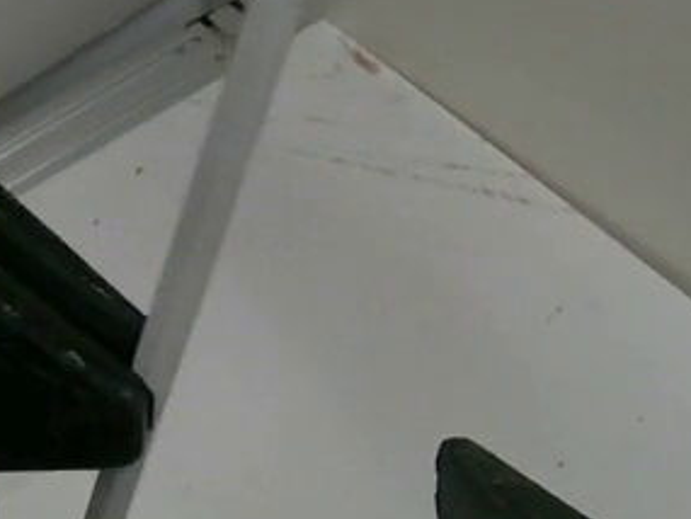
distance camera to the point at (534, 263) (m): 0.592
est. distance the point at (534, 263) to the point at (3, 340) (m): 0.503
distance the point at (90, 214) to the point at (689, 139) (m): 0.358
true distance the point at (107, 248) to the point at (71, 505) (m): 0.175
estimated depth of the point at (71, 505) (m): 0.496
